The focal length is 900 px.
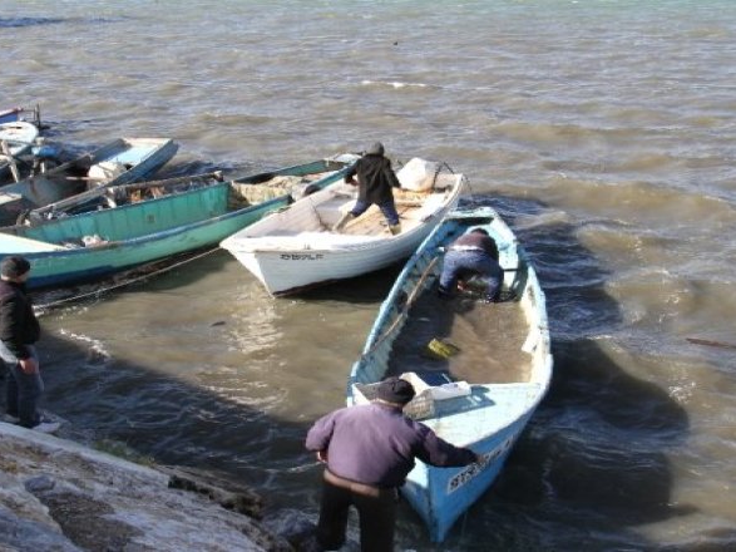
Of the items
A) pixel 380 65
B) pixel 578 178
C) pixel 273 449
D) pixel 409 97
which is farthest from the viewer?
pixel 380 65

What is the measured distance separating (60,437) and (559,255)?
9.62m

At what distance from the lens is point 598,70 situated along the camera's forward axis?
31365 mm

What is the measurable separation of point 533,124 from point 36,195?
525 inches

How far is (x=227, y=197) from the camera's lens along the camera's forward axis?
660 inches

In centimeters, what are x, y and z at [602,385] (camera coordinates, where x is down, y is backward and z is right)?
(141, -1164, 302)

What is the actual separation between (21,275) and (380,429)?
4.02m

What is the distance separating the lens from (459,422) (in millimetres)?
8749

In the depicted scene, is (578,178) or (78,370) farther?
(578,178)

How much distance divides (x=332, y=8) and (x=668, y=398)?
45495 mm

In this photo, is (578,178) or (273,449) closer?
(273,449)

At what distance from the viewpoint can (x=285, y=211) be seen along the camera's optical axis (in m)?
14.5

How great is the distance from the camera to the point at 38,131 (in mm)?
20084

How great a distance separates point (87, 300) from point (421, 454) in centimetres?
868

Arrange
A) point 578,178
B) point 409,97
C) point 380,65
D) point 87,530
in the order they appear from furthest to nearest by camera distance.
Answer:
point 380,65, point 409,97, point 578,178, point 87,530

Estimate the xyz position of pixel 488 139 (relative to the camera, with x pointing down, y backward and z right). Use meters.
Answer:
(-3.54, -23.47, 3.13)

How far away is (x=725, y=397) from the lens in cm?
1131

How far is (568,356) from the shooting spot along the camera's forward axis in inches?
485

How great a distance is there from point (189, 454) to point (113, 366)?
2.51 m

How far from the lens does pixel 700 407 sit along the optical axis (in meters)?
11.1

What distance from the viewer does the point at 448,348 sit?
10955 mm

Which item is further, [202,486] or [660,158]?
[660,158]

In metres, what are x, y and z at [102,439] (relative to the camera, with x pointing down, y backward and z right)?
(1.80, -9.81, -2.92)
